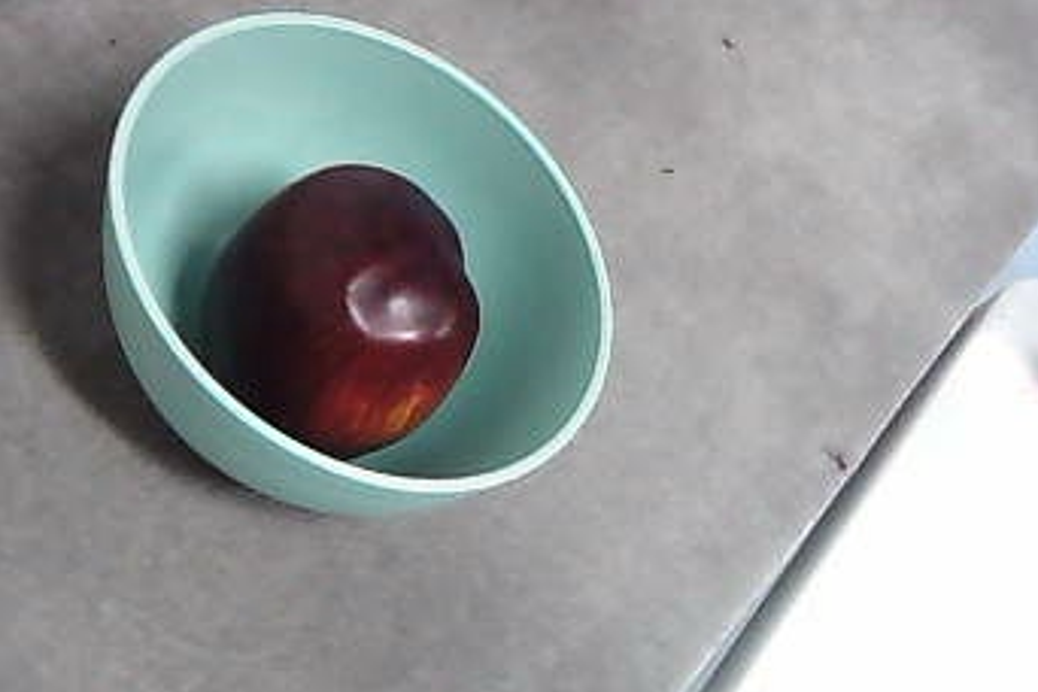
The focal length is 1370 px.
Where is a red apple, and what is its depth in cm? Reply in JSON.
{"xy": [338, 298], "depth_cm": 29.2}
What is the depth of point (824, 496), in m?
0.417
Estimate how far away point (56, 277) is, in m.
0.327
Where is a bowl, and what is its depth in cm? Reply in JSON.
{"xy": [256, 101], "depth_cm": 33.2}
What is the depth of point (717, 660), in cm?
38.5
